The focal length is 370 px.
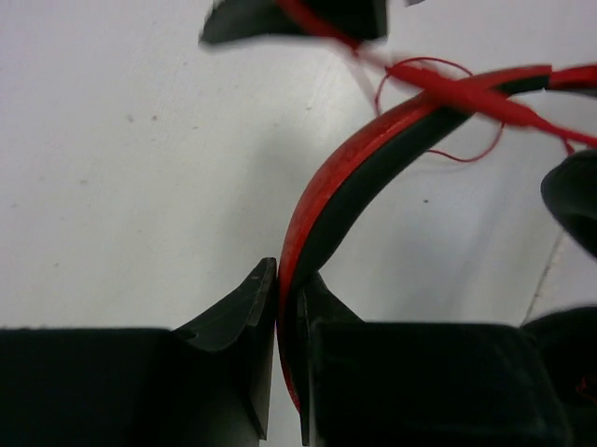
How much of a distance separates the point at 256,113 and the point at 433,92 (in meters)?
0.333

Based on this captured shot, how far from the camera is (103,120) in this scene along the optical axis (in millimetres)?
406

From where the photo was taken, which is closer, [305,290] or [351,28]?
[305,290]

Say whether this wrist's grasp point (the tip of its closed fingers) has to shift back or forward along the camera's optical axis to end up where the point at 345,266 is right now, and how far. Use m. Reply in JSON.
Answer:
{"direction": "forward", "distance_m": 0.271}

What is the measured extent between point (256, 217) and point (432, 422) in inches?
15.44

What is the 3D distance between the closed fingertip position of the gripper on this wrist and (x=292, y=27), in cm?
10.1

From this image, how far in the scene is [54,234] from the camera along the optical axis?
408 mm

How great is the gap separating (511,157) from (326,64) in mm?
242

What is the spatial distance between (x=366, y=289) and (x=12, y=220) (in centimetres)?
40.8

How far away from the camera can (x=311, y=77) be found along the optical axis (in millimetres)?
413

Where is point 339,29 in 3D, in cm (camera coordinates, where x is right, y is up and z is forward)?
(1.5, 8.1, 14.7)

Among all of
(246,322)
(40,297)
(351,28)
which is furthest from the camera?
(40,297)

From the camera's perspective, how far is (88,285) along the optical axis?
410mm

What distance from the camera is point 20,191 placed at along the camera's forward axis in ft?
1.329

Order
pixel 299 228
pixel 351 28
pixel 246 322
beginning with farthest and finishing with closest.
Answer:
pixel 351 28
pixel 299 228
pixel 246 322

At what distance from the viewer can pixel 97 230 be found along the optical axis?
40.9 cm

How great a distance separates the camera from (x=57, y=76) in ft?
1.322

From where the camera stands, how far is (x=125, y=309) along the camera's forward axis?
1.354 ft

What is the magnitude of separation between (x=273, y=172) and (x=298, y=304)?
0.326 metres

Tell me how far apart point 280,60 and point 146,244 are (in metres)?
0.258

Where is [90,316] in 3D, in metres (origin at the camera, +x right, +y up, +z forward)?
(-0.240, -0.100, 0.411)

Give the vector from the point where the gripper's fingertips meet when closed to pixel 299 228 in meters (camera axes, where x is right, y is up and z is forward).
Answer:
(0.006, 0.016, -0.040)

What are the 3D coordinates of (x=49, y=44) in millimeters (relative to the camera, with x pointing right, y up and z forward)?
(-280, 206, 402)

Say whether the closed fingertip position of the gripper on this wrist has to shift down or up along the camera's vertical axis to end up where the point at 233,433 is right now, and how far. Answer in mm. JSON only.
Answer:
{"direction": "down", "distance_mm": 24}

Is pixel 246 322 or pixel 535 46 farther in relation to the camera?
pixel 535 46

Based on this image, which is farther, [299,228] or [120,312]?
[120,312]

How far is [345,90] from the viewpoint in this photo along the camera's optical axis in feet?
1.362
